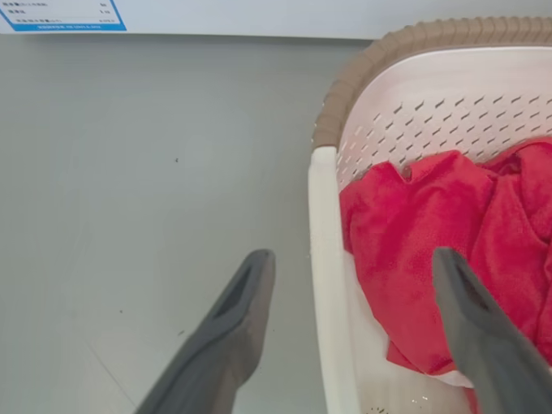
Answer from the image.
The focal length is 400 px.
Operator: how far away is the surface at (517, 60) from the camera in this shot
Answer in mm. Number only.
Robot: 189
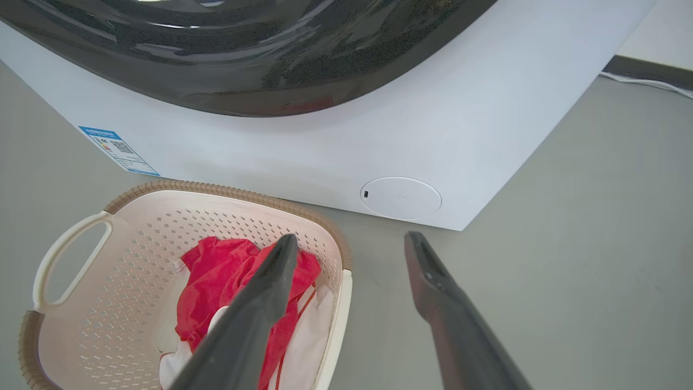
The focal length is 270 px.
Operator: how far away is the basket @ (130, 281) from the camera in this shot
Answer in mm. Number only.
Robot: 300
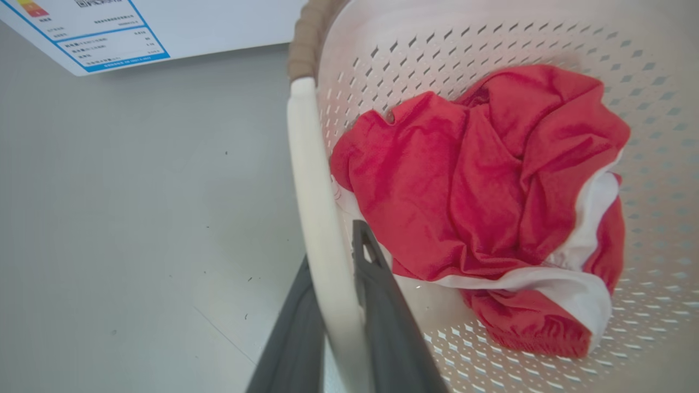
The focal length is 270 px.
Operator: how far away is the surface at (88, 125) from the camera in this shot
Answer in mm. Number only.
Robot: 221
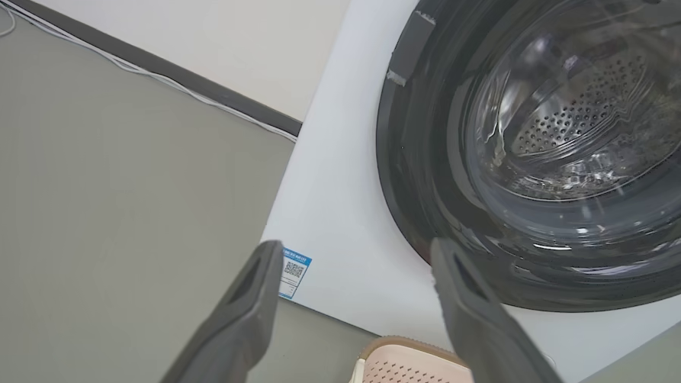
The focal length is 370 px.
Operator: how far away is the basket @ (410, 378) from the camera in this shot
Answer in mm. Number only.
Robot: 546
